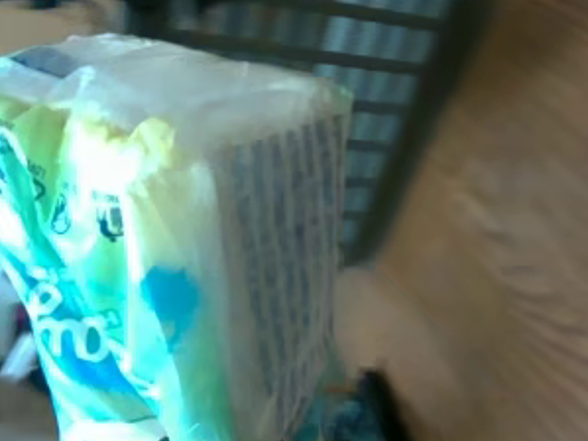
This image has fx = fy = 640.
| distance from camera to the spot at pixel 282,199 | 8.0 centimeters |
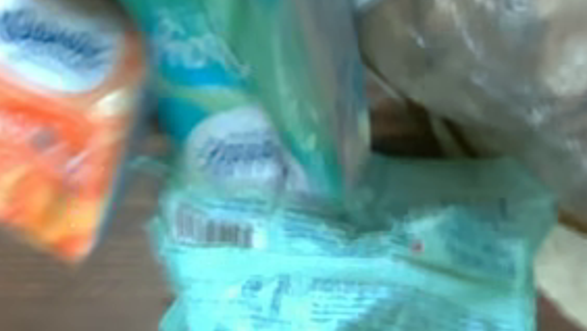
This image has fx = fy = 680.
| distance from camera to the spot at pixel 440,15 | 15.3 centimeters |
